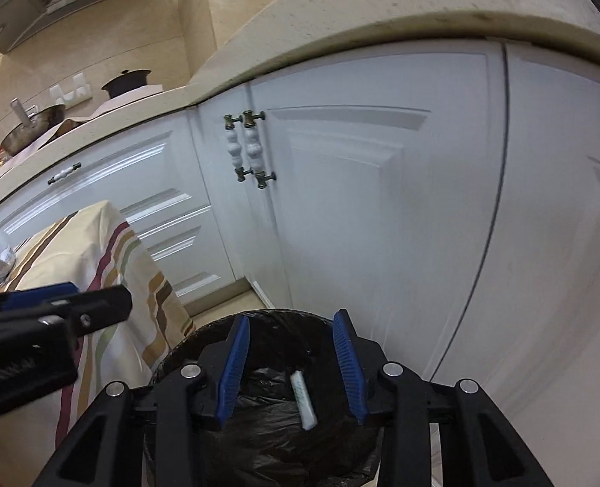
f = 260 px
How far back from the lens is pixel (x=453, y=318)? Use cm. Digits only.
18.5
How far back from the lens is pixel (x=187, y=268)? Use cm. Digits only.
82.1
How far back from the lens is pixel (x=304, y=212)? Use cm. Digits only.
34.7
How far back from the lens is pixel (x=132, y=206)? Use cm. Digits only.
63.8
How far back from the lens is pixel (x=305, y=267)? Use cm. Digits only.
41.4
